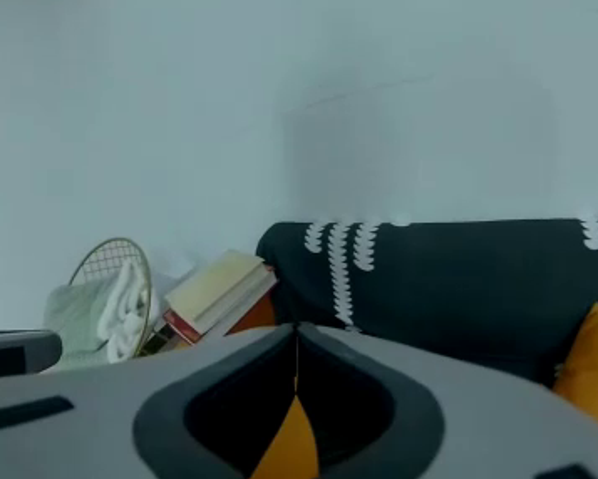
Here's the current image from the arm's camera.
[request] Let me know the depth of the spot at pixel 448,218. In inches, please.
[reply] 18.8
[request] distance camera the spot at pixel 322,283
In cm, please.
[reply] 63.9
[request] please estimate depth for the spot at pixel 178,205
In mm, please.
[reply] 979
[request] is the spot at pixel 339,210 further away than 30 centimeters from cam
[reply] yes
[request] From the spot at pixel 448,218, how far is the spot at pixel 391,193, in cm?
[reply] 13.0
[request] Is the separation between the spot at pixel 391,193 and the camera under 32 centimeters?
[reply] no
